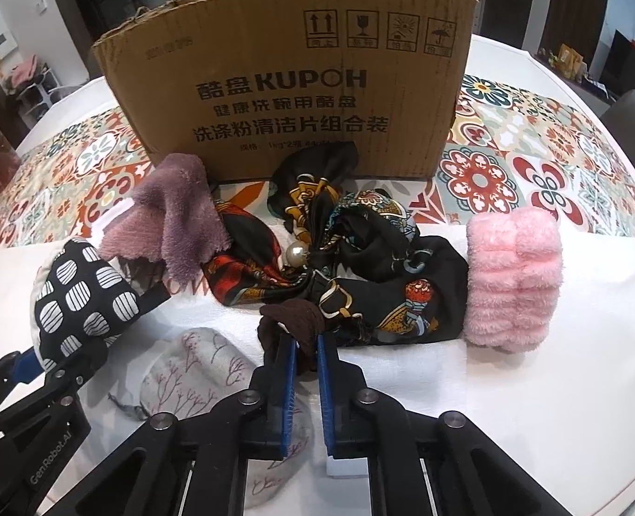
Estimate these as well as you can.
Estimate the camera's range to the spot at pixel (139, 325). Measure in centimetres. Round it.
approx. 18 centimetres

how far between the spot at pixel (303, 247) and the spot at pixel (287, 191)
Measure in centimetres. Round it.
approx. 4 centimetres

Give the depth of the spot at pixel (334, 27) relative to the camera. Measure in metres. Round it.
approx. 0.12 metres

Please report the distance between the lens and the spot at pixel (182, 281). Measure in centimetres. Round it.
approx. 18 centimetres

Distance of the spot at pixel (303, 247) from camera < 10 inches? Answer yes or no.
yes

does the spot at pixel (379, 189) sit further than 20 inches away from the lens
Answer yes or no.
no

